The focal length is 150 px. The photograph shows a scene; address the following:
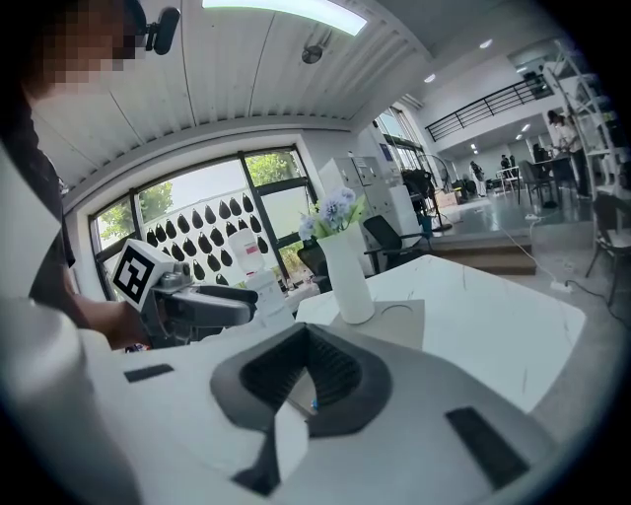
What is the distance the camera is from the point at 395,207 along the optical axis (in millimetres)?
2135

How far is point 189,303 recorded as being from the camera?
139 mm

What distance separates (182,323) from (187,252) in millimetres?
2077

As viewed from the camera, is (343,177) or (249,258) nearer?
(249,258)

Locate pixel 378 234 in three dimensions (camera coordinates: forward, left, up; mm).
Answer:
(1428, -709, 183)

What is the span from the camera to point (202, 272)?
67.66 inches

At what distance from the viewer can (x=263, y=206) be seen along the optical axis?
204.3 cm

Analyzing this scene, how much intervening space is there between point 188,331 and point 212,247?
199.1 centimetres

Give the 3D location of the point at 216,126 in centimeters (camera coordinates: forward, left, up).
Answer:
(141.1, 119.8, 163.9)

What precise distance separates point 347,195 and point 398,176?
374.3 cm

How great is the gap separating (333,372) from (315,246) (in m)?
1.55

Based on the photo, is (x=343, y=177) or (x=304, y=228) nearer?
(x=304, y=228)

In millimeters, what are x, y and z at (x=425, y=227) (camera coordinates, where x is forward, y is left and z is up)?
(2479, -2308, 491)

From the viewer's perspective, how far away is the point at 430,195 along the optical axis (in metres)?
2.87

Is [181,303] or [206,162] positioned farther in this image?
[206,162]

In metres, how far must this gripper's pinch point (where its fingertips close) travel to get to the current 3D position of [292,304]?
1.83

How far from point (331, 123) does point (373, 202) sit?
1.71 m

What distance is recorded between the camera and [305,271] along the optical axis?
2.25 meters

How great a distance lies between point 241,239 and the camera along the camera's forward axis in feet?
4.66

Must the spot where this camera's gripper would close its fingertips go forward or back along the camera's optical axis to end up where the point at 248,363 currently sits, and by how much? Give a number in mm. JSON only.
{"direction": "back", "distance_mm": 36}

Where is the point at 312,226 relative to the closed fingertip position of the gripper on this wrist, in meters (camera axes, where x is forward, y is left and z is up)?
(0.227, -0.015, 0.112)

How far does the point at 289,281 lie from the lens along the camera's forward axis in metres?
2.06

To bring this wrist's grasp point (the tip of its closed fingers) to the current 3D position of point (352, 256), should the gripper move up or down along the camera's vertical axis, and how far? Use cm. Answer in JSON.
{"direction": "up", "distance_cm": 4.2}

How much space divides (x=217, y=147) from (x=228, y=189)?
24.23 inches

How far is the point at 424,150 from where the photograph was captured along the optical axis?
417.2 cm

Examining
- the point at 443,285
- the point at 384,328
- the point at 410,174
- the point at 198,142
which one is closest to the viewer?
the point at 384,328

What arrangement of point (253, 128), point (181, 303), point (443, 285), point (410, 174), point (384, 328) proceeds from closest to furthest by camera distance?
1. point (181, 303)
2. point (384, 328)
3. point (443, 285)
4. point (253, 128)
5. point (410, 174)
